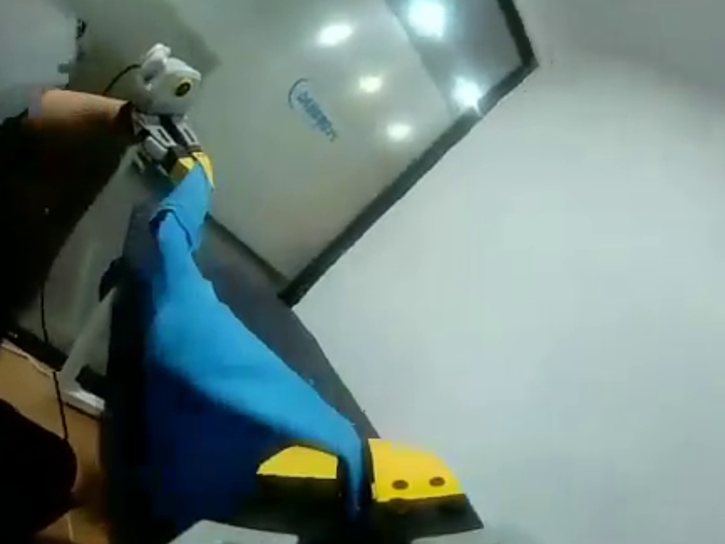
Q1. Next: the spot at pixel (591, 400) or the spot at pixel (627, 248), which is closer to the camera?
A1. the spot at pixel (591, 400)

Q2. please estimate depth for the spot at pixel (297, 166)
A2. 44.3 inches

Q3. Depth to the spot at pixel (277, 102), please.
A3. 38.7 inches

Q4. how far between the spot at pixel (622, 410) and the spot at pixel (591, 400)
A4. 3.1 inches

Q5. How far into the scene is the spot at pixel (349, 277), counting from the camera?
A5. 49.2 inches

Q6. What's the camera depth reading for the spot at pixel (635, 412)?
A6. 21.3 inches

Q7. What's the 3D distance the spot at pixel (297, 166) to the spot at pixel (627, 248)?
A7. 40.5 inches

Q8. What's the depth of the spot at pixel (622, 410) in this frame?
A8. 22.1 inches

